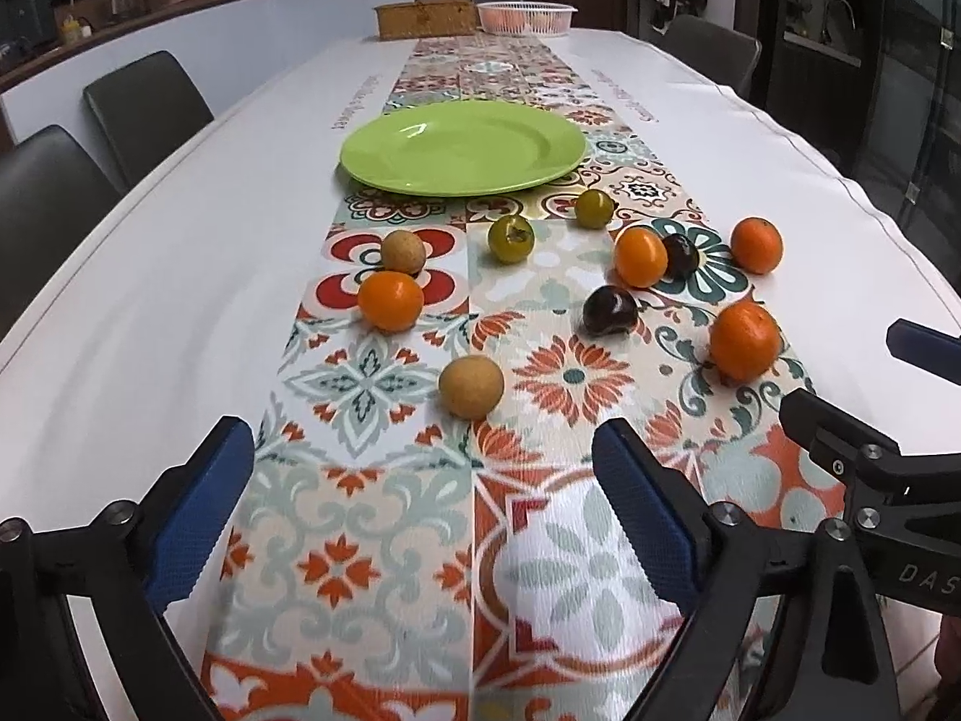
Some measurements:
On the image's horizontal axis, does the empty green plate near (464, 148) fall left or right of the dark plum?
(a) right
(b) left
(b) left

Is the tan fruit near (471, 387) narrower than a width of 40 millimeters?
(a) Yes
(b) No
(a) Yes

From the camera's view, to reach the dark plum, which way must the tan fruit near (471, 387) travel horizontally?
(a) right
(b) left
(a) right

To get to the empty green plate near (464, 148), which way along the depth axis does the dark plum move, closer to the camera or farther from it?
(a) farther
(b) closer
(a) farther

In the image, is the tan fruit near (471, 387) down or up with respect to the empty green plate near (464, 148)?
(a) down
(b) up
(a) down

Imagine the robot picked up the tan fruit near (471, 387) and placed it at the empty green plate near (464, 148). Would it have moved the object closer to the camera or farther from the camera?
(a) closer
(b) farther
(b) farther

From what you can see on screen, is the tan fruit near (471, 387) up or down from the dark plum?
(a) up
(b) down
(b) down

